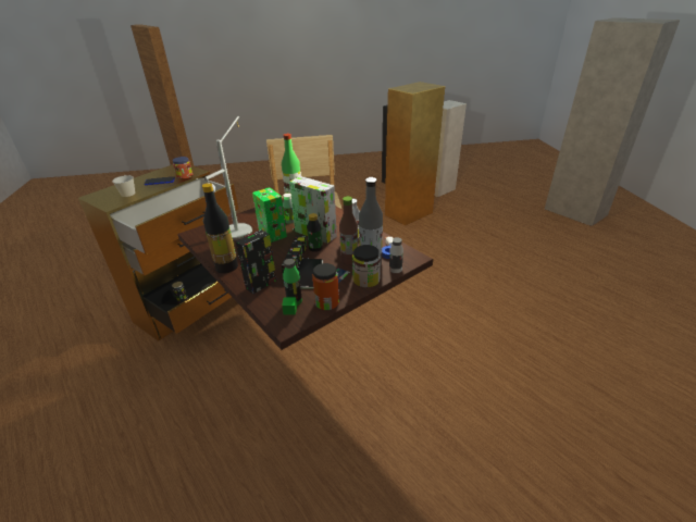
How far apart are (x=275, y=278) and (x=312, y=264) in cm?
13.8

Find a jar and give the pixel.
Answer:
(325, 286)

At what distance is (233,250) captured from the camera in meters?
1.35

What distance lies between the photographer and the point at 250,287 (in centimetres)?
125.8

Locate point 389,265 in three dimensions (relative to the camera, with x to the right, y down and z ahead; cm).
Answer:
(13.8, 1.6, 134.2)

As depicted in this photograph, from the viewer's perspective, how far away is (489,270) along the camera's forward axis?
278.8 centimetres

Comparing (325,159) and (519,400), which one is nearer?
(519,400)

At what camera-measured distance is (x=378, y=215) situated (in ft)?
4.15

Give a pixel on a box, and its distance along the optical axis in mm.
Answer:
(270, 213), 1460 mm

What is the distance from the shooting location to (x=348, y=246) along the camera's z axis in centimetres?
134.8

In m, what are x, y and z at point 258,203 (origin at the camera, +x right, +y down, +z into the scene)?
(-0.325, -0.207, 1.476)

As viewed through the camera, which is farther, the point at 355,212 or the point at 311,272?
the point at 355,212

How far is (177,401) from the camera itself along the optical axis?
6.465 feet

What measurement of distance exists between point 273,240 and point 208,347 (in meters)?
1.05

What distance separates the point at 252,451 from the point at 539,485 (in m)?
1.17

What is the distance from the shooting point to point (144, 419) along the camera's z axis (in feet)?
6.22

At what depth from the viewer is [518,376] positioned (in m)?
2.04

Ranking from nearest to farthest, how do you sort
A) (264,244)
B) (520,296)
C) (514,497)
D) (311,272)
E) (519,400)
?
(264,244)
(311,272)
(514,497)
(519,400)
(520,296)

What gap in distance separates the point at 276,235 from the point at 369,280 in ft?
1.48

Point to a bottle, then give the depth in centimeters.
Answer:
[219,234], 128.2 centimeters
